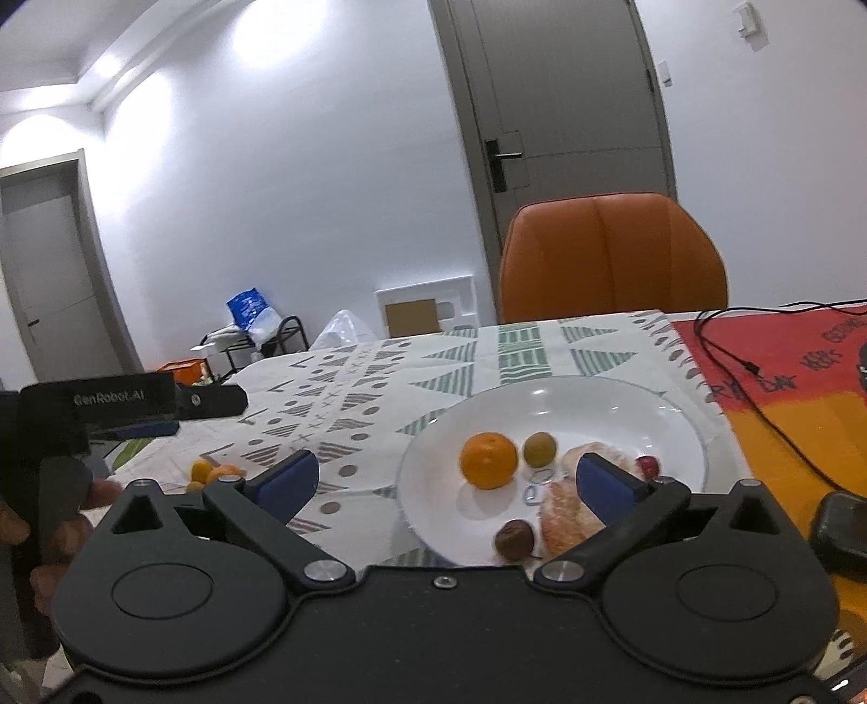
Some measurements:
The dark brown fruit at pixel [513, 539] and the white plate: which one is nearer to the camera? Answer in a sentence. Between the white plate and the dark brown fruit at pixel [513, 539], the nearer to the camera turns out to be the dark brown fruit.
Which is closer to where the photo was taken from, the small greenish fruit at pixel [539, 448] or the small red fruit at pixel [646, 464]? Answer in a sentence. Between the small greenish fruit at pixel [539, 448] and the small red fruit at pixel [646, 464], the one that comes first in depth is the small red fruit.
4 cm of clearance, enough for the small greenish fruit at pixel [539, 448]? Yep.
